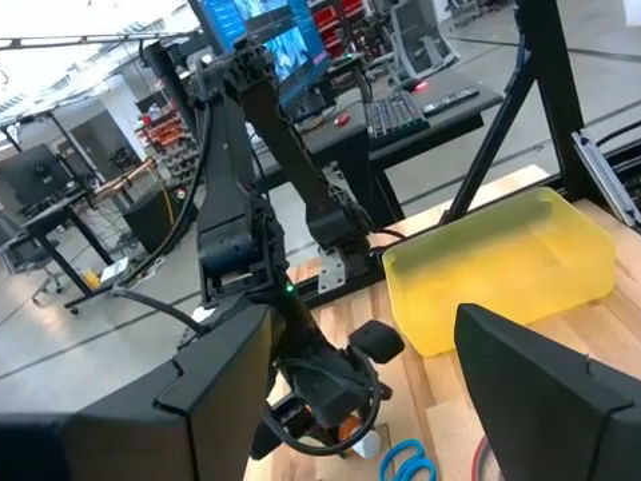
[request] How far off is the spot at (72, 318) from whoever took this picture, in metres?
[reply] 4.31 metres.
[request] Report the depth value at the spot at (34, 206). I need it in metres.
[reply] 4.03 metres.
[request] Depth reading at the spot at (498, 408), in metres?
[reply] 0.08 metres.
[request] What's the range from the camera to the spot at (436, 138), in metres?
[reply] 1.09 metres.
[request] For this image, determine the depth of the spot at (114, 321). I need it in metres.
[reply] 3.72 metres.
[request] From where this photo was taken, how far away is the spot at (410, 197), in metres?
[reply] 3.09 metres.
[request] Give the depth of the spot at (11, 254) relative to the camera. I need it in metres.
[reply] 5.00 metres.
